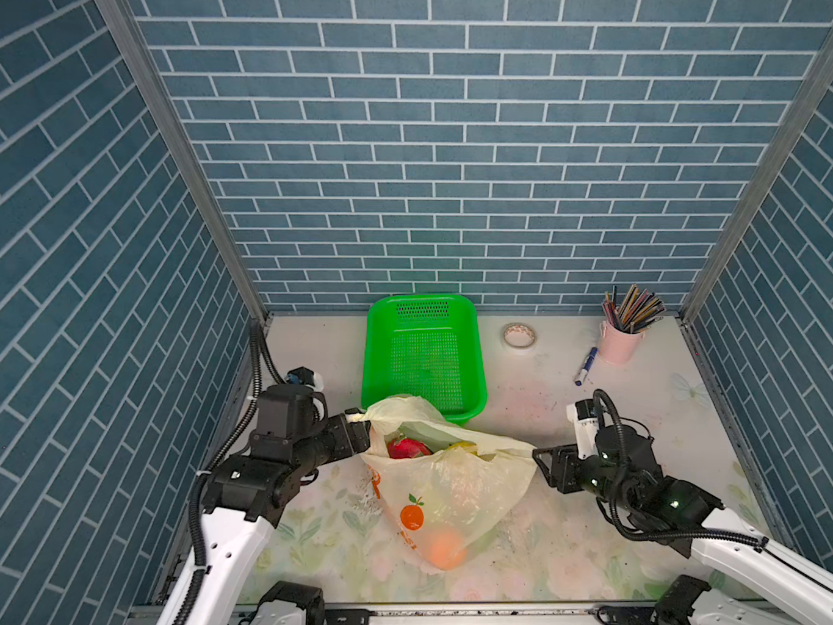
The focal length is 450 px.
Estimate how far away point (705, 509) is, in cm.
55.8
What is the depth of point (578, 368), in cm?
111.7
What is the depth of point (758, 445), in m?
1.00
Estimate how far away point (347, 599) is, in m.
0.79
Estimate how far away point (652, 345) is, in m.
1.18
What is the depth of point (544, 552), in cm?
84.6
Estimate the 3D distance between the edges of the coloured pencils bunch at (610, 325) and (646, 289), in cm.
11.9
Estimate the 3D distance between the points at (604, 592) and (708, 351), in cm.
71.6
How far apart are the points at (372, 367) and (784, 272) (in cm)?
88.4
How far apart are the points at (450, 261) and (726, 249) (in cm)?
67.9
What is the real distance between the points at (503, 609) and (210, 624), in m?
0.52
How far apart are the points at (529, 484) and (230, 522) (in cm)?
47.6
